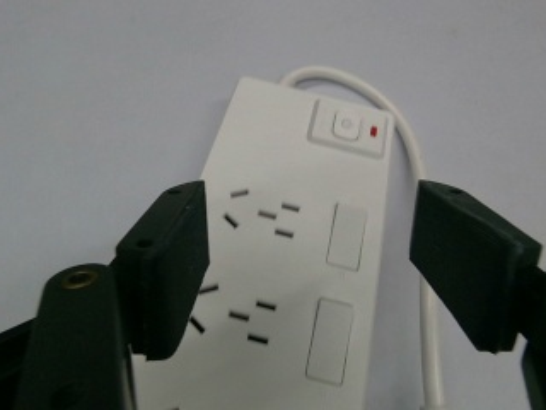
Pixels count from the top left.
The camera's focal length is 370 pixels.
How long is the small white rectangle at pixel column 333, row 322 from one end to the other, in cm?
3 cm.
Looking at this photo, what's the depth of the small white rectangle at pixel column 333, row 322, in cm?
14 cm.
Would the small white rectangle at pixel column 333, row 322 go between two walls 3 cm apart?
Yep.
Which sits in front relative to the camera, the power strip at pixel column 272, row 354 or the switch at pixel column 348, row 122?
The power strip.
